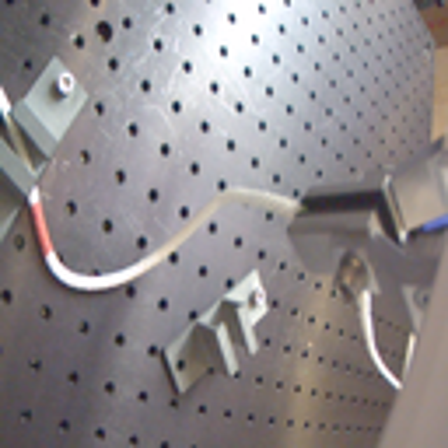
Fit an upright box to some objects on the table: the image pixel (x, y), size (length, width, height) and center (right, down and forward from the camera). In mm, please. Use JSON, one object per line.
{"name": "gray metal bracket", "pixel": [211, 341], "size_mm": [88, 31, 29], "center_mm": [2, 59, 255]}

